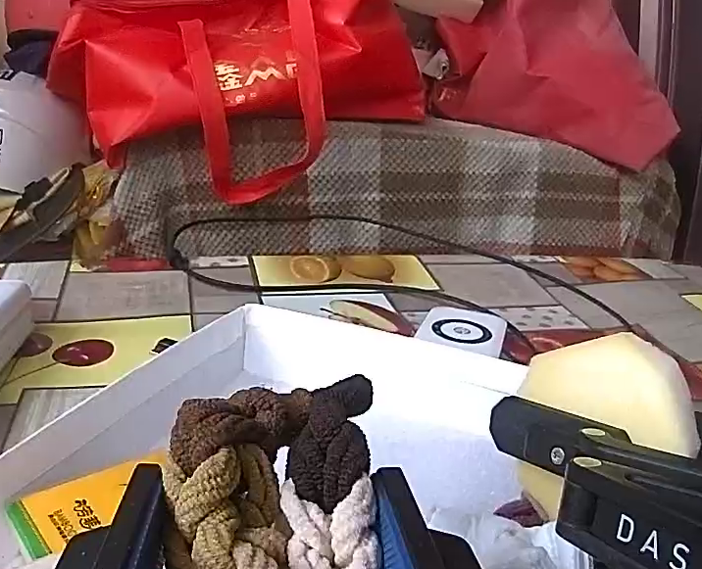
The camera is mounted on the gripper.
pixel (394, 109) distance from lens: 27.2 in
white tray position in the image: (80, 416)
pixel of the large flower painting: No large flower painting in view
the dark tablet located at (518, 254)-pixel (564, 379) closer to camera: No dark tablet visible
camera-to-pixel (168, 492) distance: 4.0 in
